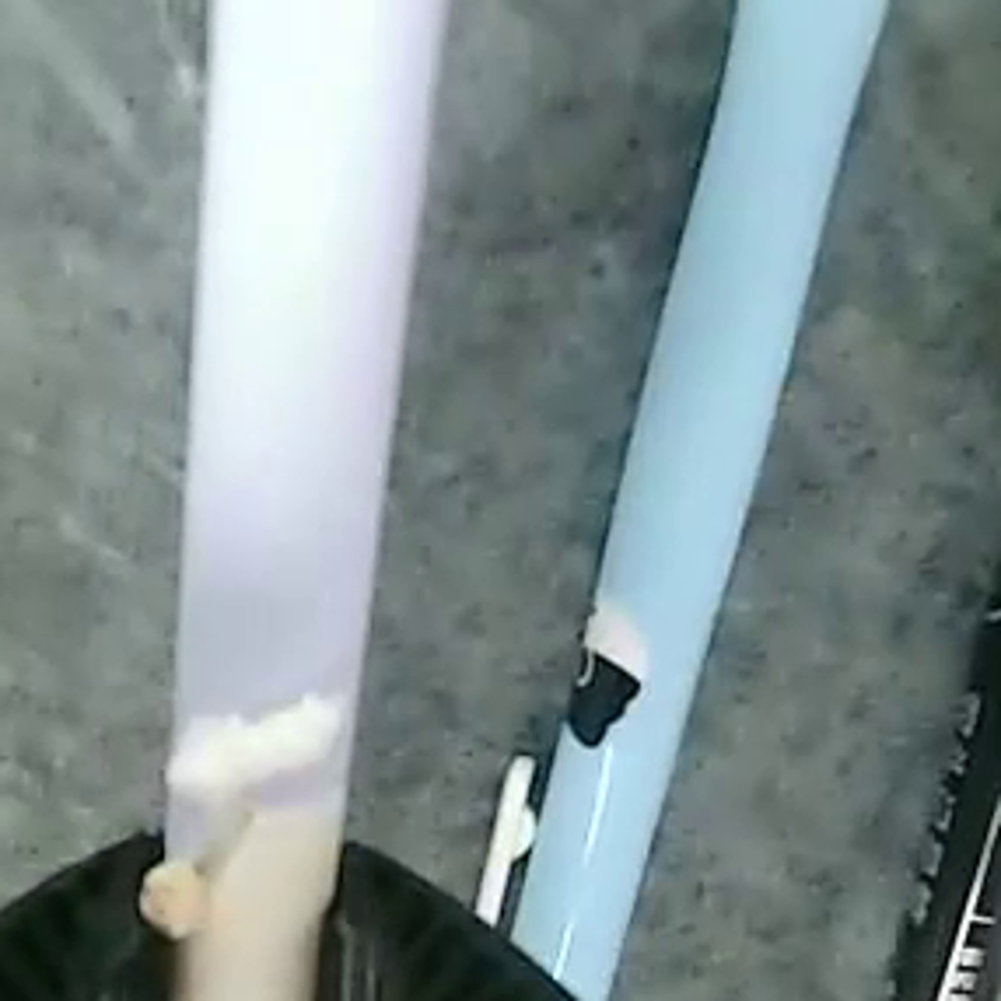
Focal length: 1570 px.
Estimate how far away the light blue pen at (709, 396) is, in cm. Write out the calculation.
True span ~ 1.2 cm
Endpoints: (644, 377), (775, 415)
Apparent span = sqrt((775 - 644)**2 + (415 - 377)**2) = 136 px
Depth = focal length * true span / apparent span = 1570 * 1.2 / 136 = 13.9 cm
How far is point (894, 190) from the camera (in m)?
0.138
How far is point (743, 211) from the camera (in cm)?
13.1
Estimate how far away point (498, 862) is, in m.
0.156
